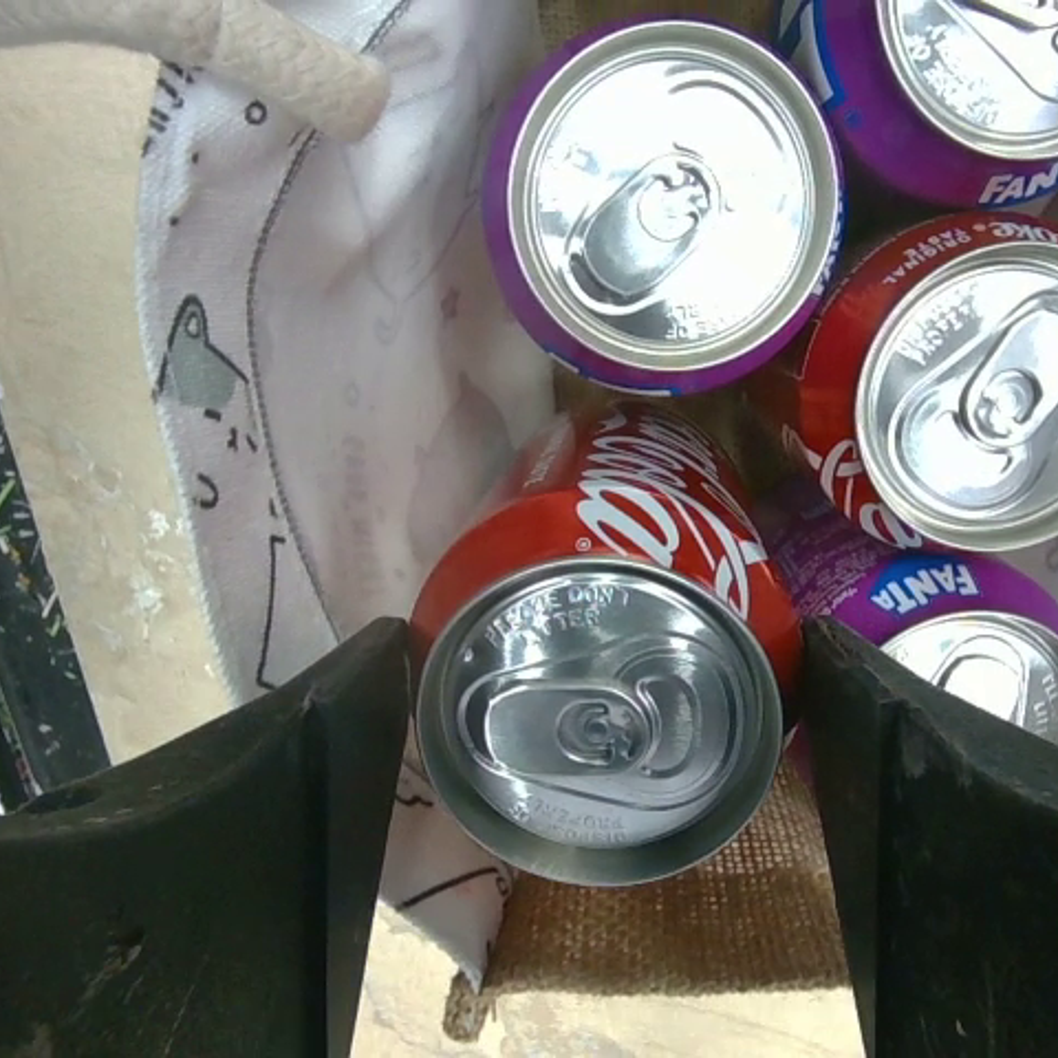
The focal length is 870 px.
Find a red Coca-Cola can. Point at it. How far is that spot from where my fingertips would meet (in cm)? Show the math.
Where the fingertips would meet: pixel (605, 632), depth ≈ 15.0 cm
Red Coca-Cola can: pixel (609, 638), depth ≈ 12.0 cm
Ahead = object depth − fingertip depth = 12.0 − 15.0 = -3.0 cm
Right of the fingertips ≈ 0.1 cm
Down from the fingertips ≈ -0.2 cm
Straight-line distance = √(ahead² + right² + down²) = √((-3.0)² + 0.1² + (-0.2)²) = 3.0 cm
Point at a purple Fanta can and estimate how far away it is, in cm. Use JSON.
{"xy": [962, 100], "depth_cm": 13.8}
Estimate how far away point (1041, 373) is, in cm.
14.8
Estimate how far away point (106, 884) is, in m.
0.06
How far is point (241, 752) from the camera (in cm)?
8.8
